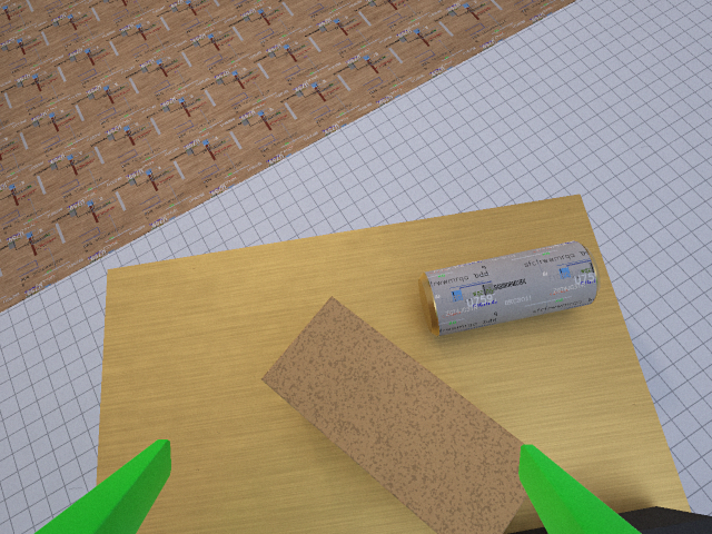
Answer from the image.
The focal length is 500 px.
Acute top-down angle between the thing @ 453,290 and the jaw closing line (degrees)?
about 12°
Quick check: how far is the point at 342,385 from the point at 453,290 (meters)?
about 0.124 m
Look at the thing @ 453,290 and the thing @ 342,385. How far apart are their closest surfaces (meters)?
about 0.040 m
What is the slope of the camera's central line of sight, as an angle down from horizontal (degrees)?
about 68°
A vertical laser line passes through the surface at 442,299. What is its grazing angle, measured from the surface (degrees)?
about 77°
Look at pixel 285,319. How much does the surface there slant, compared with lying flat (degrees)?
about 0°
